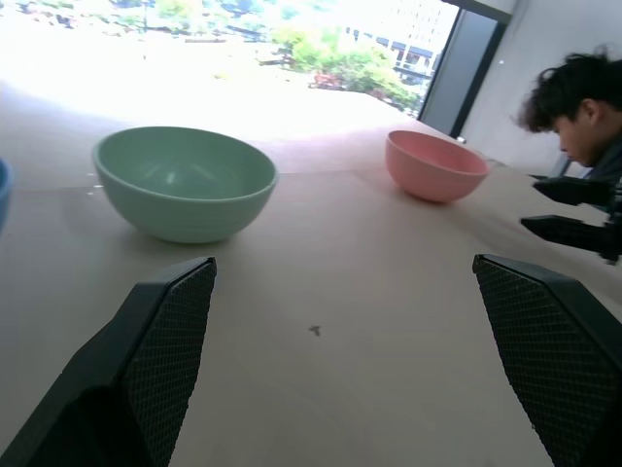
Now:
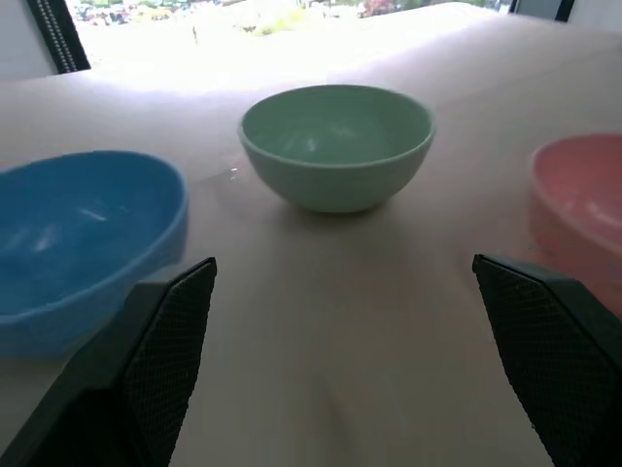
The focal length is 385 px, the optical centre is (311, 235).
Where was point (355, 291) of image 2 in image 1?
hidden
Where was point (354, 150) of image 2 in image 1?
[204, 187]
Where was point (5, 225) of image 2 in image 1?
out of view
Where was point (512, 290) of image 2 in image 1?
on the gripper
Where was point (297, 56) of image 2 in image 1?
[203, 102]
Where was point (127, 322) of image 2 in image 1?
on the gripper
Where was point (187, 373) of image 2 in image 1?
on the gripper
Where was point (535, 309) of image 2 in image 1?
on the gripper
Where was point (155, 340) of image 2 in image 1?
on the gripper
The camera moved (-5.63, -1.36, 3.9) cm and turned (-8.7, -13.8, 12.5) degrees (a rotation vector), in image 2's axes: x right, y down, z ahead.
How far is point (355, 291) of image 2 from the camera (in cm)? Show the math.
Match in image 1: hidden, so can't triangulate
Estimated depth ≈ 20.9 cm
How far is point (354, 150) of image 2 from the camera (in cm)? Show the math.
Match in image 1: (204, 187)
Lens distortion: small
Without the rotation = (204, 187) rotated by (8.7, 13.8, -12.5) degrees = (283, 144)
Shift in x = 283 - 354 = -71 px
Pixels from centre = 283 - 311 = -28 px
Depth = (focal length × move right - pixels from centre × move ahead) / shift = (385 × (-5.63) - (-28) × 3.9) / (-71) = (-2167.55 - (-109.2)) / (-71) = -2058.35 / (-71) = 29.0 cm
